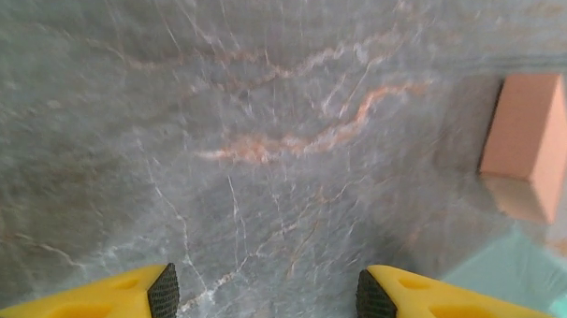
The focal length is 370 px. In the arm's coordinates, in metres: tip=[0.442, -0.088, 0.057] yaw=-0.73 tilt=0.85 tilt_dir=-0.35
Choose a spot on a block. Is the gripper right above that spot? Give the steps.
Block: pixel (530, 140)
Spot straight below the gripper: (179, 237)
Gap right in the picture ~ 0.314 m
Gap up in the picture ~ -0.002 m
Picture right, in the arm's axes = (cos(yaw), sin(yaw)) = (cos(-0.73), sin(-0.73)) = (0.745, -0.667)
Picture up, in the arm's axes = (-sin(yaw), cos(yaw)) = (0.667, 0.745)
Move = gap right * picture right + gap up * picture up = 0.314 * (0.745, -0.667) + (-0.002) * (0.667, 0.745) = (0.233, -0.211) m
Target = tip + move = (0.442, -0.088) + (0.233, -0.211) = (0.675, -0.299) m
Distance to move = sqrt(0.233**2 + (-0.211)**2) = 0.314 m
Lined up (within 0.02 m)? 0.314 >= 0.02, so no
